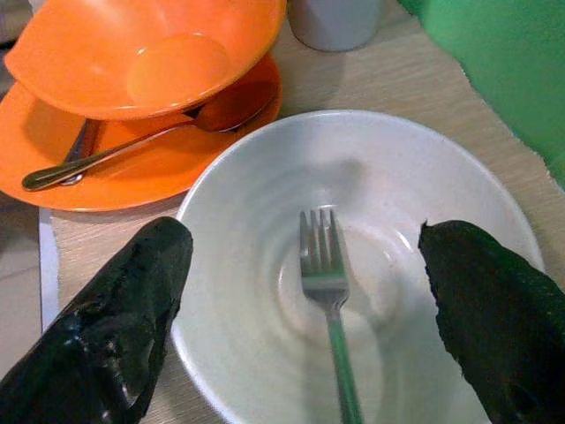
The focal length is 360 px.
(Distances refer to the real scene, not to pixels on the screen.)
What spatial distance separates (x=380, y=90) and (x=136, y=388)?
25.3 centimetres

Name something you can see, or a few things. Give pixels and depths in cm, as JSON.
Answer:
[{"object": "metal spoon", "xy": [132, 147], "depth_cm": 24.1}, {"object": "green-handled fork", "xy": [327, 275], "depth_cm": 19.5}]

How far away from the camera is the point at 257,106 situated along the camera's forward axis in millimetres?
242

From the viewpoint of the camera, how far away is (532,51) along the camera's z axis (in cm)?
19.8

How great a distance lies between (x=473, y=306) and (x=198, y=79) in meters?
0.244

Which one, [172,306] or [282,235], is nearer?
[172,306]

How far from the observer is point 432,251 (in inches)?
3.78

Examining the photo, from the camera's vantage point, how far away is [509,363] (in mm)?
66

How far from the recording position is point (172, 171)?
0.760 feet

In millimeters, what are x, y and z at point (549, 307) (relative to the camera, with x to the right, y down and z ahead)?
(45, 17, 61)

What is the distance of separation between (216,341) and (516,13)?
0.234 meters

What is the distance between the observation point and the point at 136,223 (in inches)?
8.90

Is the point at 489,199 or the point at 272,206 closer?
the point at 489,199

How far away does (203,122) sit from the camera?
24.2 centimetres

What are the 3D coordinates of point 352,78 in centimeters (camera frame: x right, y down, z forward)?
(5.3, -9.9, 27.2)

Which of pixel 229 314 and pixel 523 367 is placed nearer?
pixel 523 367

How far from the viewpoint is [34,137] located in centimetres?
25.8

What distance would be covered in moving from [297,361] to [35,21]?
0.277 meters
